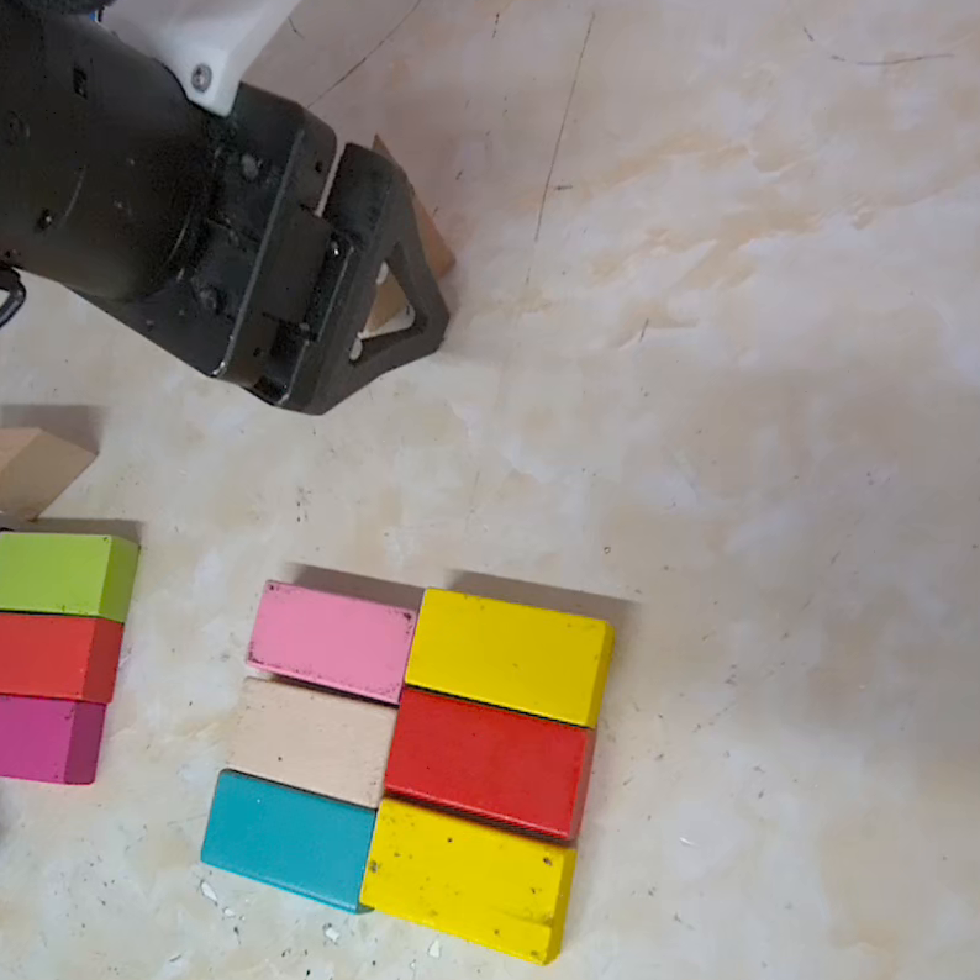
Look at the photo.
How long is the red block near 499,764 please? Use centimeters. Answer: Around 6.2 cm.
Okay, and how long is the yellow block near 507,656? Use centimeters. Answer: Around 6.3 cm.
